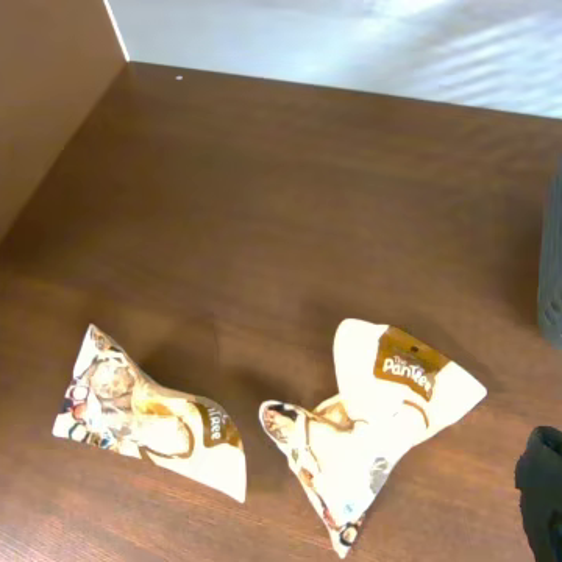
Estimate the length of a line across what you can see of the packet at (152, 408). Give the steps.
True size ≈ 17.7 cm
Edges: (72, 380), (239, 439)
Size in the image = √((239 − 72)² + (439 − 380)²) = 177 px
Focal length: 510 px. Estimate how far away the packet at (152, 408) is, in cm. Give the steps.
Distance = focal length × true size ÷ size in the image = 510 × 17.7 ÷ 177 = 51.0 cm
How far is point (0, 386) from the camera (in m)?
0.57
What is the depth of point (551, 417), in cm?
48.5
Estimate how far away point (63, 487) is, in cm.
50.8
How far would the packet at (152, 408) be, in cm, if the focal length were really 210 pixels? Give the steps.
Distance = focal length × true size ÷ size in the image = 210 × 17.7 ÷ 177 = 21.0 cm
